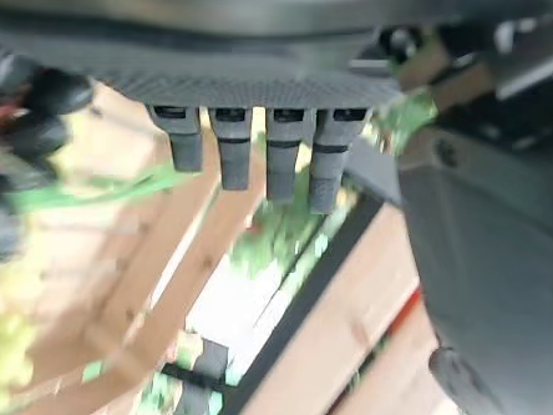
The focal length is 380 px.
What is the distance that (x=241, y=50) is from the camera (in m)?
0.059

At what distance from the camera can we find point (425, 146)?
0.067m

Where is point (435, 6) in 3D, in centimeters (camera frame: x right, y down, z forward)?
(2.0, -2.6, 5.1)

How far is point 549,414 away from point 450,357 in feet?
0.063

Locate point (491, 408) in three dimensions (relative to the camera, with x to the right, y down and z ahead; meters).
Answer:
(0.047, 0.044, 0.084)

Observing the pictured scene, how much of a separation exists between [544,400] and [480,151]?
0.170ft

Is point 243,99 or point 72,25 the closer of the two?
point 72,25

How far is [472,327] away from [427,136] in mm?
39

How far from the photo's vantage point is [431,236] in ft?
0.250

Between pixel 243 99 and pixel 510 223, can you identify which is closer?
pixel 510 223

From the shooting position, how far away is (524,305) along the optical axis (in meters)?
0.065

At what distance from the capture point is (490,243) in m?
0.065

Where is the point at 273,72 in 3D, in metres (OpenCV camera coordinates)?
(-0.001, -0.023, 0.067)

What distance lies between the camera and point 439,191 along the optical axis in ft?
0.227

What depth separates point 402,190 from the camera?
7.8cm

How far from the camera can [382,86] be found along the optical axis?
0.241 ft

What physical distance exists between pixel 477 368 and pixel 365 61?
66mm

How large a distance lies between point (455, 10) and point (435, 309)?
0.058m

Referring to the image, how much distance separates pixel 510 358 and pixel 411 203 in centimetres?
3.5

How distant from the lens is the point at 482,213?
6.3cm

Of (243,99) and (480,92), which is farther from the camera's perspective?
(243,99)
